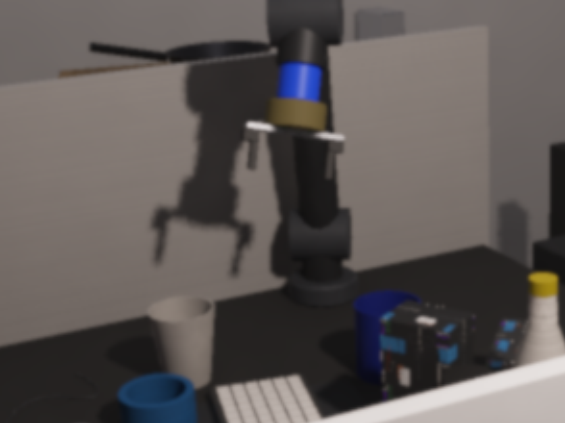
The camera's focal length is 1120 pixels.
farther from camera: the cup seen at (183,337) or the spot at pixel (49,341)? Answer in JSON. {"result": "spot at pixel (49,341)"}
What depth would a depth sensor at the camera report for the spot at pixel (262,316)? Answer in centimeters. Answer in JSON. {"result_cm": 175}
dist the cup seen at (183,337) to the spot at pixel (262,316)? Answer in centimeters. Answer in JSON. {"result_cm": 28}
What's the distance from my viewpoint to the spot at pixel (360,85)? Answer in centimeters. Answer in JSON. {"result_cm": 183}
